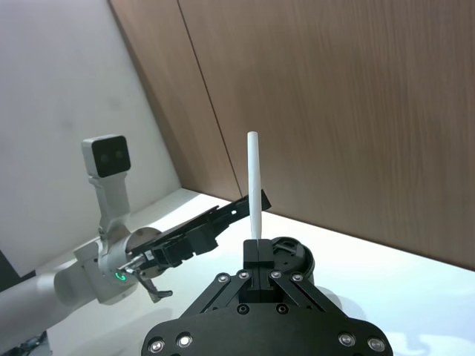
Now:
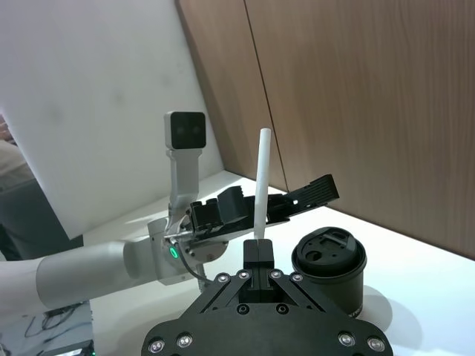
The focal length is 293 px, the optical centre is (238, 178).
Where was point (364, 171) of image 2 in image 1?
[309, 181]
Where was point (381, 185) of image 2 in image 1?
[325, 192]
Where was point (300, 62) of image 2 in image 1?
[244, 85]
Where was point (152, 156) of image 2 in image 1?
hidden
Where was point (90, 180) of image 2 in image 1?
[41, 212]
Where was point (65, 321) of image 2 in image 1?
out of view
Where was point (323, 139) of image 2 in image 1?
[271, 154]
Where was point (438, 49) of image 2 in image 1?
[355, 75]
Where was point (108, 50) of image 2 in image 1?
[51, 77]
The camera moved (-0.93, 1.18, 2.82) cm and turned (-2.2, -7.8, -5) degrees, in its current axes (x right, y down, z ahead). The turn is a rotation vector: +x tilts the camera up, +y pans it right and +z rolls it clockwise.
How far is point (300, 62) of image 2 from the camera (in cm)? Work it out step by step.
In image 1: (244, 85)
Lens distortion: small
With the camera's turn undone = (244, 85) rotated by (2.2, 7.8, 5) degrees = (293, 74)
Shift in y = 74 - 62 = 12 px
Pixels from centre = 74 - 178 = -104 px
Depth = (focal length * move down - pixels from centre * move ahead) / shift = (293 * 1.18 - (-104) * 2.82) / 12 = (345.74 - (-293.28)) / 12 = 639.02 / 12 = 53.3 cm
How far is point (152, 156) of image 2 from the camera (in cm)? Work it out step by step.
In image 1: hidden, so can't triangulate
Depth ≈ 92.8 cm
